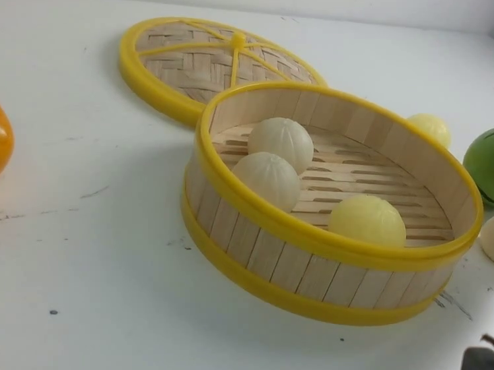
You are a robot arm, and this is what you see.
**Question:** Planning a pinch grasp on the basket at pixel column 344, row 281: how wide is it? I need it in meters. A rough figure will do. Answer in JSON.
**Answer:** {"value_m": 0.19}

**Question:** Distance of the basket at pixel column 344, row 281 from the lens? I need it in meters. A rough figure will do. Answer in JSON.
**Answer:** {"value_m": 0.37}

